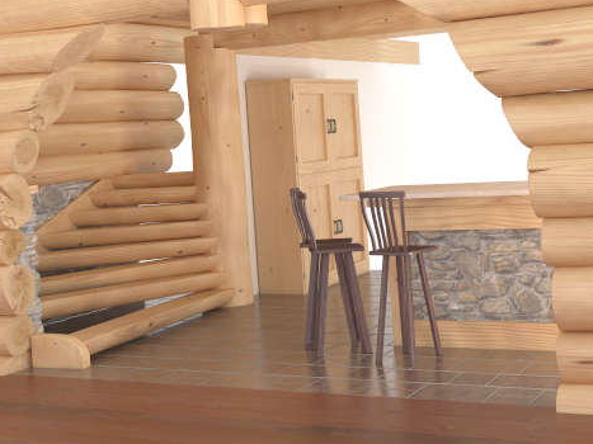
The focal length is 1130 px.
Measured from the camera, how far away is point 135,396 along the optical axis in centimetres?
813

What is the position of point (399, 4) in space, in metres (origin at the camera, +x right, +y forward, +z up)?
(1.00, 10.84, 2.11)

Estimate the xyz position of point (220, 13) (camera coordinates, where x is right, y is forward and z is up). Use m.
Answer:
(-0.54, 7.88, 1.48)

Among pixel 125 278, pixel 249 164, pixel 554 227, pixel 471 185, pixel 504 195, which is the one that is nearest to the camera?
pixel 554 227

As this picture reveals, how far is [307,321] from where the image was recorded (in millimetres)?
9666

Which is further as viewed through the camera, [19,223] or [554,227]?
[19,223]

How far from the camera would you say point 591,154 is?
687 centimetres

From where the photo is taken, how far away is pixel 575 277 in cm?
699

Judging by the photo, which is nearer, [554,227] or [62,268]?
[554,227]

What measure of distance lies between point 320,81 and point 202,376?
17.4 ft

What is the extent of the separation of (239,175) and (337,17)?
2070mm

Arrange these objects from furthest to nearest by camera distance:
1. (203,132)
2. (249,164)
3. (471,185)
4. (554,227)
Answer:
(249,164), (203,132), (471,185), (554,227)

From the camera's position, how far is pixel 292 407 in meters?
7.53

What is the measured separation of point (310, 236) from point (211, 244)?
9.90ft

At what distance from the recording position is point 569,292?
6979 millimetres

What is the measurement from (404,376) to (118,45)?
5861 millimetres

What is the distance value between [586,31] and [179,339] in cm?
503

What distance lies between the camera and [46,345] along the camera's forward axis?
9.33 m

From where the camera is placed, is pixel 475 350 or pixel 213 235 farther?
pixel 213 235

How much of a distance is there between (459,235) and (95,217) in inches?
173

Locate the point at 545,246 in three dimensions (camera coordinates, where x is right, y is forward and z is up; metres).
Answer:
(1.54, 7.04, -0.15)

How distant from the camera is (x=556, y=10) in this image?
6.97m

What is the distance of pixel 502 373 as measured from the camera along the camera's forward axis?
8.15 m
